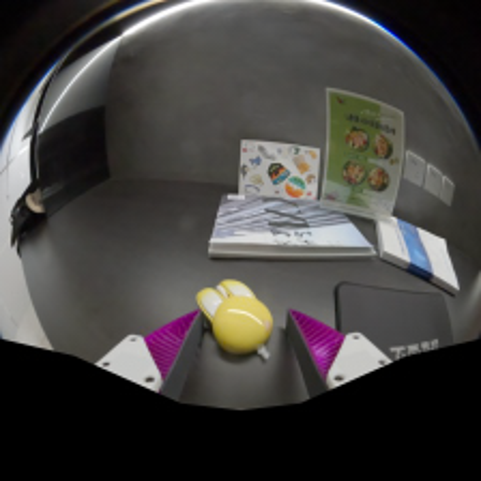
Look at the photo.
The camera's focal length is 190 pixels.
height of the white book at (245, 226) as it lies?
I'd say 2.5 centimeters.

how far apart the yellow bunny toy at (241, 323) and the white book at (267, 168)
Somewhere around 41.3 centimeters.

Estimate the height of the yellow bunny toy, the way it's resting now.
I'd say 5.0 centimeters.

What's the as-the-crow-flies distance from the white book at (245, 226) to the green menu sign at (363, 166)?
That's roughly 32.3 centimeters.

